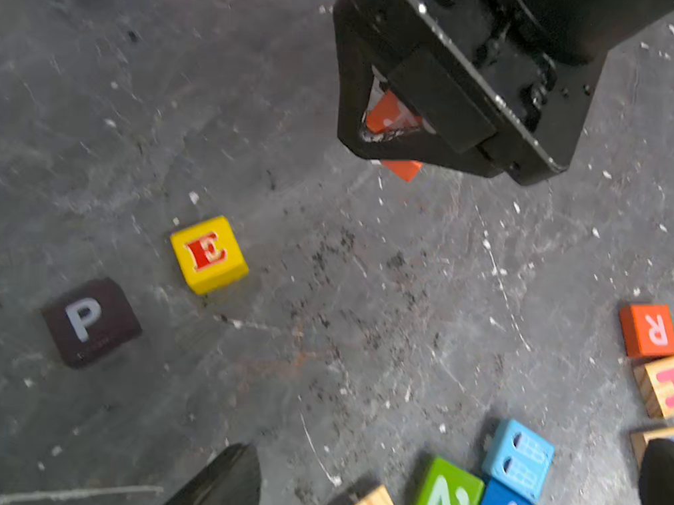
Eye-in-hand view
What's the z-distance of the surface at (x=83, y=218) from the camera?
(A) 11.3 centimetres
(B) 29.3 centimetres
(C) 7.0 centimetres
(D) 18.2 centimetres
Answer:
(B) 29.3 centimetres
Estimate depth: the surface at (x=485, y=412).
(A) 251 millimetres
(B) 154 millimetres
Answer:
(A) 251 millimetres
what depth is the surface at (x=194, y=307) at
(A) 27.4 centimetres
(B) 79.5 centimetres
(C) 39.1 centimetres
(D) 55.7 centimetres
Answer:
(A) 27.4 centimetres
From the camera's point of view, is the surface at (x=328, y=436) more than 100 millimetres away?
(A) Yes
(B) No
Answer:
(A) Yes
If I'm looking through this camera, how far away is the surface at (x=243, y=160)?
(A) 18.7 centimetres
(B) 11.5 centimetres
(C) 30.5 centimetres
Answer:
(C) 30.5 centimetres
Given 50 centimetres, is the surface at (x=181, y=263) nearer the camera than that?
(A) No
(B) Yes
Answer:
(B) Yes
